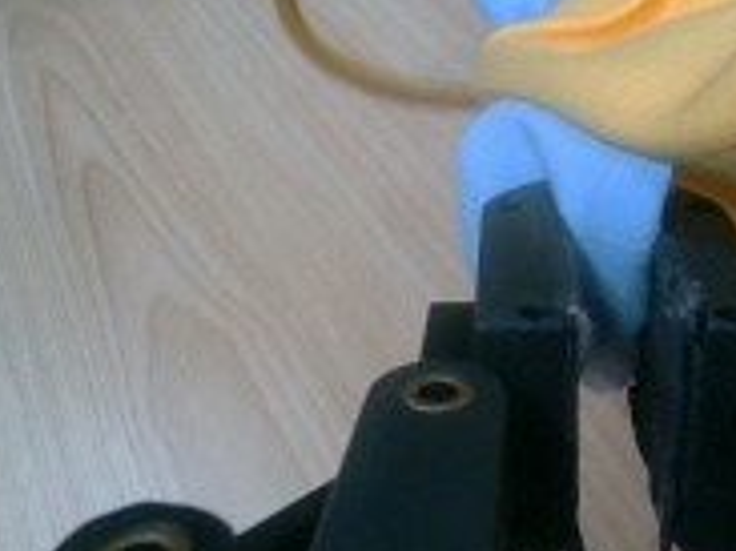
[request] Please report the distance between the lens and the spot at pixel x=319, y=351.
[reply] ~20.1 cm
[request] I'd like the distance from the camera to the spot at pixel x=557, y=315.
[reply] ~7.7 cm
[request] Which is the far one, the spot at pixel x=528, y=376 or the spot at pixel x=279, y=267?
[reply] the spot at pixel x=279, y=267
